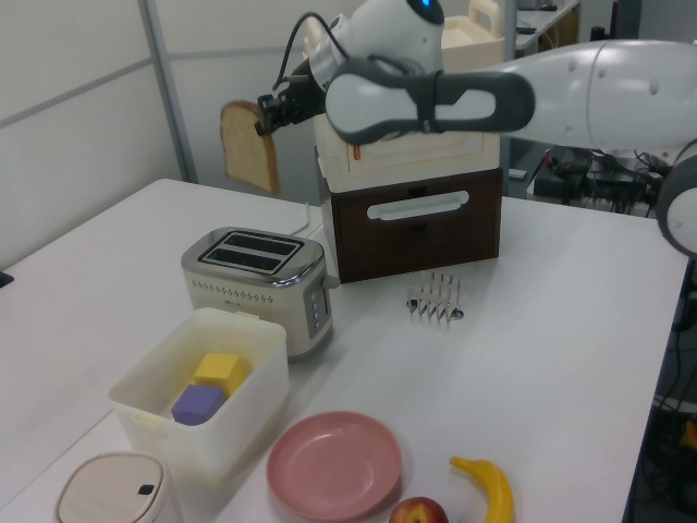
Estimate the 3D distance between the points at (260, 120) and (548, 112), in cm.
50.2
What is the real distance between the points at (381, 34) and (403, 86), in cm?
12.3
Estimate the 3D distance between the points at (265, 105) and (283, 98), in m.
0.029
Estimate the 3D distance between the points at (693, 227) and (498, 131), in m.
0.214
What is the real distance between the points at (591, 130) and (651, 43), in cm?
9.6
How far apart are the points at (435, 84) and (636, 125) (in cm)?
20.6
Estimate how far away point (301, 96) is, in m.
0.940
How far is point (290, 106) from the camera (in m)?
0.971
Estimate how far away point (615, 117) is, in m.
0.642
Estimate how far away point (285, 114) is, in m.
0.994
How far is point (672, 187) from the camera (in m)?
0.600
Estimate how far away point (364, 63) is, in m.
0.762
